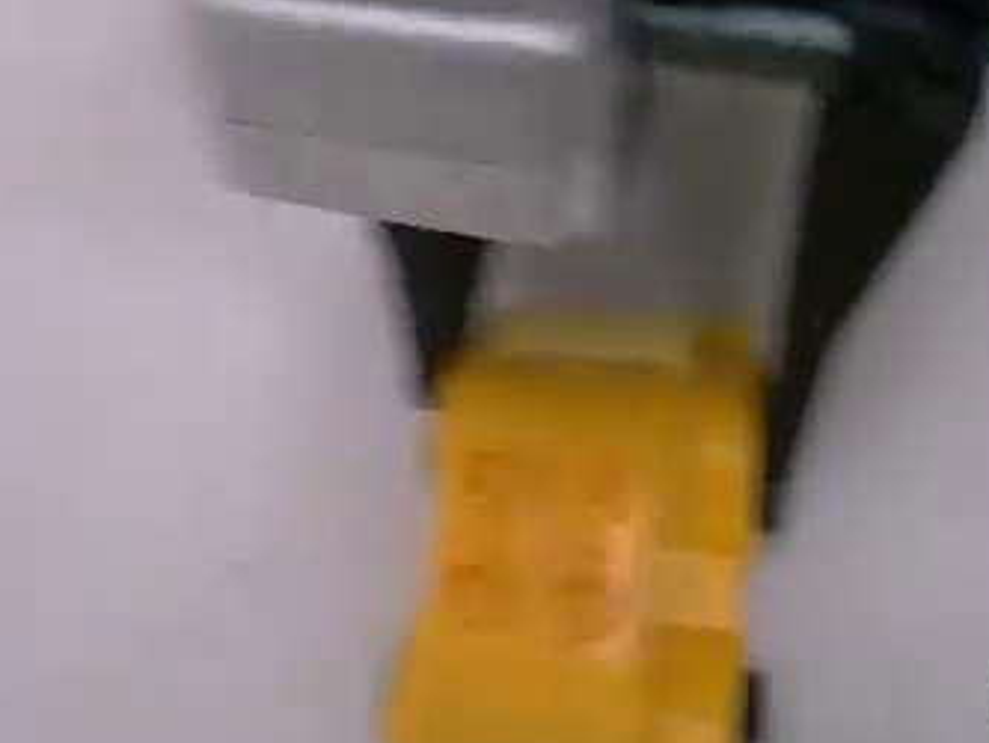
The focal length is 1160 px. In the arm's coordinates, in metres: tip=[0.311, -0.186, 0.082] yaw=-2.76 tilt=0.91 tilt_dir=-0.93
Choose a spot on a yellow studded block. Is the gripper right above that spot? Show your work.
Yellow studded block: pixel (571, 679)
Going straight down, the gripper lands at: (611, 697)
Gap right in the picture ≈ -0.006 m
Gap up in the picture ≈ 0.002 m
Picture right, in the arm's axes = (cos(yaw), sin(yaw)) = (cos(-2.76), sin(-2.76)) = (-0.928, -0.372)
Picture up, in the arm's axes = (-sin(yaw), cos(yaw)) = (0.372, -0.928)
Move = gap right * picture right + gap up * picture up = -0.006 * (-0.928, -0.372) + 0.002 * (0.372, -0.928) = (0.006, 0.000) m
Target = tip + move = (0.311, -0.186) + (0.006, 0.000) = (0.317, -0.186) m
Distance to move = sqrt(0.006^2 + 0.000^2) = 0.006 m
Lined up (within 0.02 m)? 0.006 < 0.02, so yes
